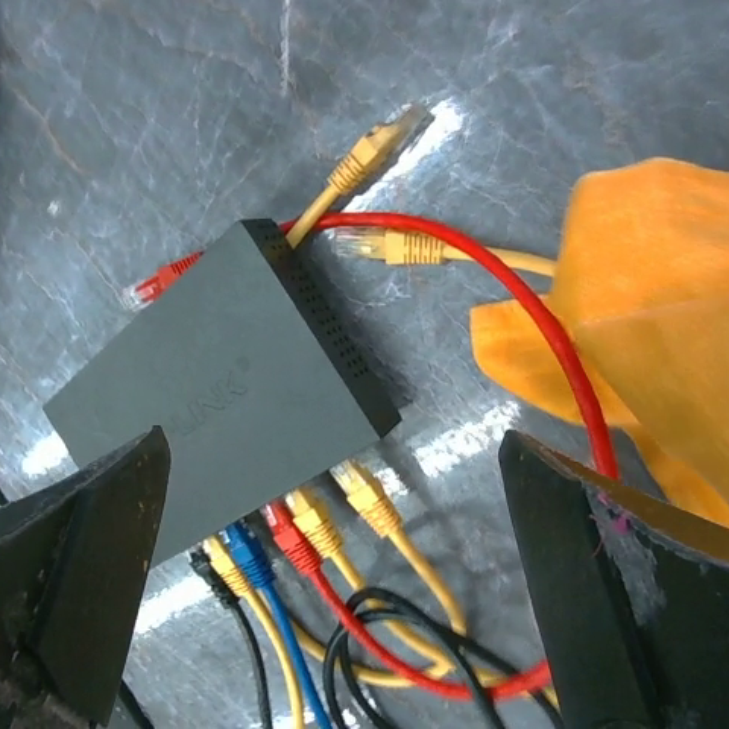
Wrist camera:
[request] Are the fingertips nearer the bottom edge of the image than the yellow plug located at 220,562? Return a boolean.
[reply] False.
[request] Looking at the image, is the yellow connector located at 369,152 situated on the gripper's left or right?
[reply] Easy: right.
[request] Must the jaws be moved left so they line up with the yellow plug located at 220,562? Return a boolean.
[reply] True
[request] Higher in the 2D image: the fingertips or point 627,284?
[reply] Point 627,284 is higher in the 2D image.
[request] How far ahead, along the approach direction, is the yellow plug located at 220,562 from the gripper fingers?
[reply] Looks like 3.2 cm.
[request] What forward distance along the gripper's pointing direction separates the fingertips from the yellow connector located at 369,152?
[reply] 12.5 cm more.
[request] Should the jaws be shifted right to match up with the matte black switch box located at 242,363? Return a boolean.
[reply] False
